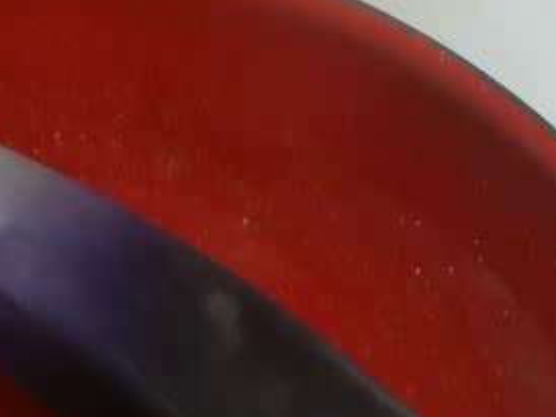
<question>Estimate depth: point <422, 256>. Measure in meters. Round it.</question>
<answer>0.26 meters.</answer>
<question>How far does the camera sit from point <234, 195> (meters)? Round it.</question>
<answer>0.26 meters.</answer>
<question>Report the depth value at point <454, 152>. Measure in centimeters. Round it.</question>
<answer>26 centimeters.</answer>
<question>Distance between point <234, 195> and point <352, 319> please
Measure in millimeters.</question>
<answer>36 millimeters.</answer>
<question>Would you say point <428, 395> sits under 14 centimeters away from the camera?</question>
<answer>No.</answer>
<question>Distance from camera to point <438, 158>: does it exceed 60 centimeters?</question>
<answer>No.</answer>
